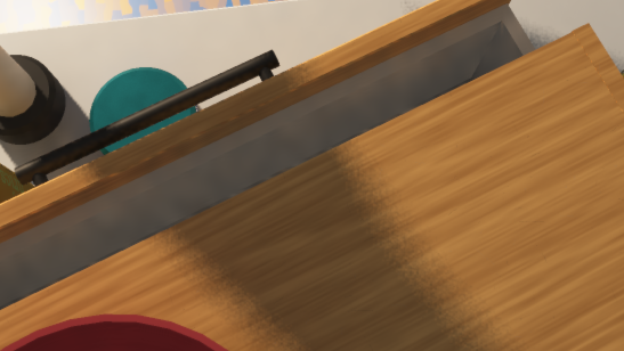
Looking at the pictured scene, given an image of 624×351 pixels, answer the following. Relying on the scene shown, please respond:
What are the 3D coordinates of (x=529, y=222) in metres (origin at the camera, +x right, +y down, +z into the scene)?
(0.105, 0.023, 0.385)

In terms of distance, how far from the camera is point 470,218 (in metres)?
0.385

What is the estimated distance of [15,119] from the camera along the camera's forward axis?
2.108 feet

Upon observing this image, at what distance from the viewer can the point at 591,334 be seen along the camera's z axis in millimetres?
373

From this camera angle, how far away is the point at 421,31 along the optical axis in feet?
1.385

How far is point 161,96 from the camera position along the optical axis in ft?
2.121

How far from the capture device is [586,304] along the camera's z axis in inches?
14.80

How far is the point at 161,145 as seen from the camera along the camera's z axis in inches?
16.01

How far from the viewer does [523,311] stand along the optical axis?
14.77 inches

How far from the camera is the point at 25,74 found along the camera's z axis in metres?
0.628

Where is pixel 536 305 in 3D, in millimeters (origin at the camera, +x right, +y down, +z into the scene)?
(105, 61, 376)
